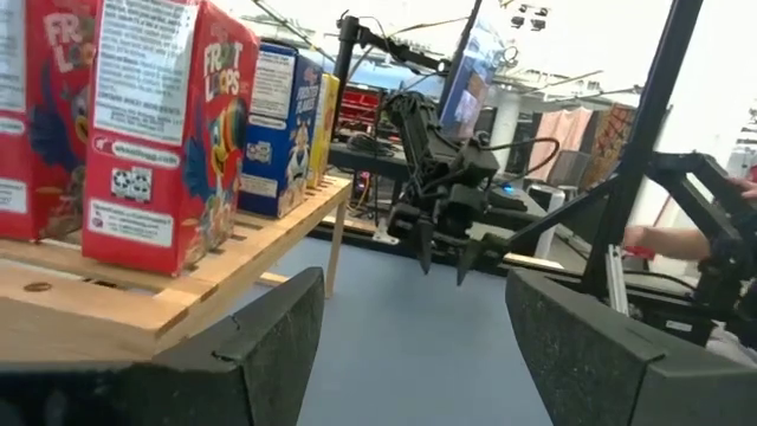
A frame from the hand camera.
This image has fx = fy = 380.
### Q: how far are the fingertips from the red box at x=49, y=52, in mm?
189 millimetres

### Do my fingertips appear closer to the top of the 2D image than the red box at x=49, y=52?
no

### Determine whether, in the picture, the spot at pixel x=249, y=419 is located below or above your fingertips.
below

